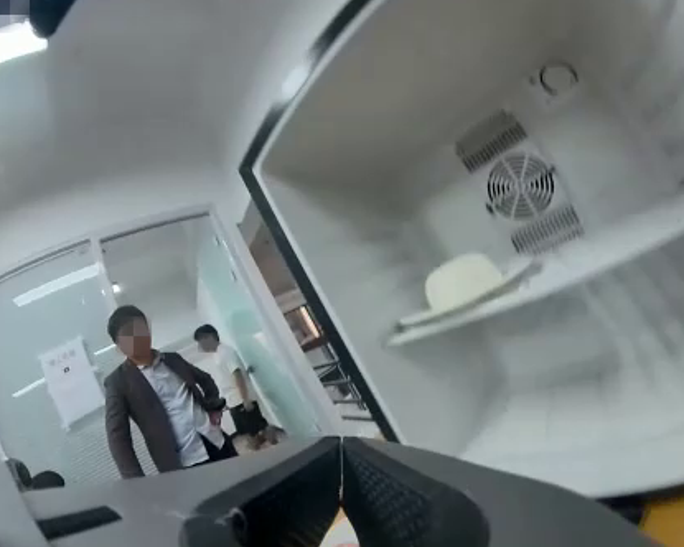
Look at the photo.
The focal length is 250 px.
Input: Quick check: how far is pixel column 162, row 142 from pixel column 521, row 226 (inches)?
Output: 110 in
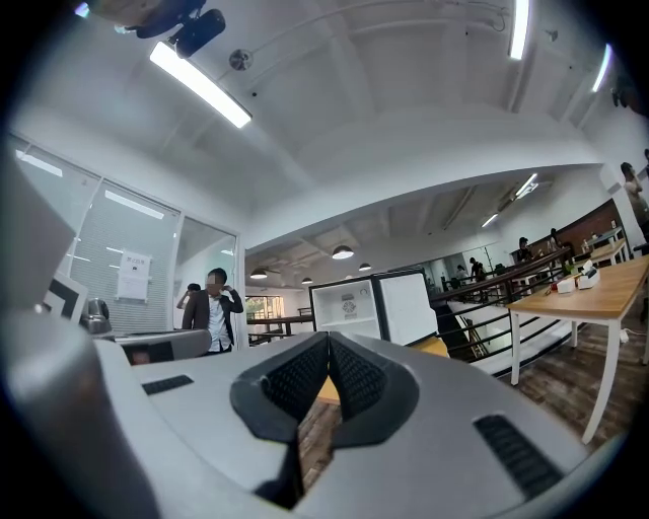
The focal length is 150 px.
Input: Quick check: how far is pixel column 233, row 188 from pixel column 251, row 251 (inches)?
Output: 48 in
